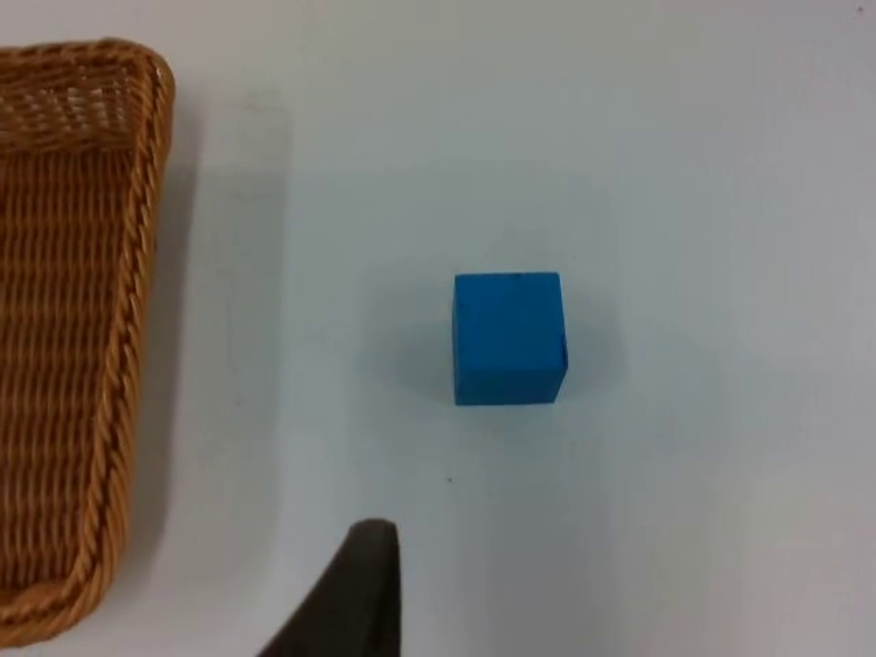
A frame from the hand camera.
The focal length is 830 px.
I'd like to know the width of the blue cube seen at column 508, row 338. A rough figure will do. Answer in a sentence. The blue cube seen at column 508, row 338 is roughly 2 inches across.
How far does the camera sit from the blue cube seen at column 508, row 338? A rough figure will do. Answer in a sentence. Relative to the camera, the blue cube seen at column 508, row 338 sits at a depth of 15 inches.
